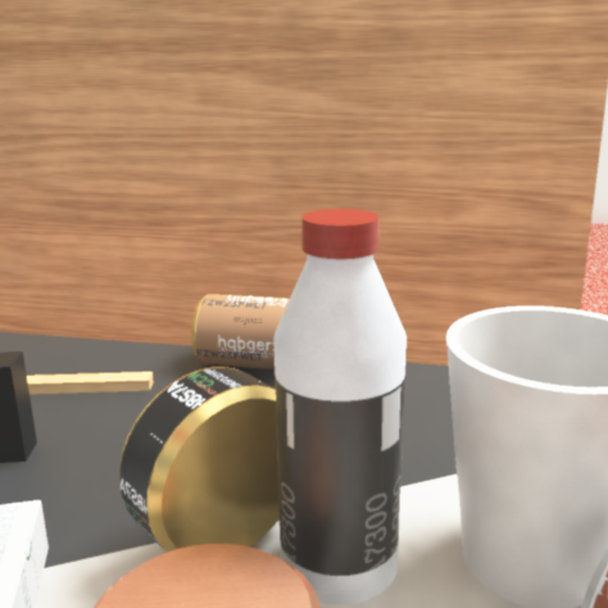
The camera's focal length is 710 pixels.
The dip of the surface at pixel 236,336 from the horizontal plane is 76°.
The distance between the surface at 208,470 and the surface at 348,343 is 3.5in.
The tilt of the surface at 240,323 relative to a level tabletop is 56°.
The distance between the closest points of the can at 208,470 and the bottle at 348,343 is 0.2in.
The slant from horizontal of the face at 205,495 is 90°.
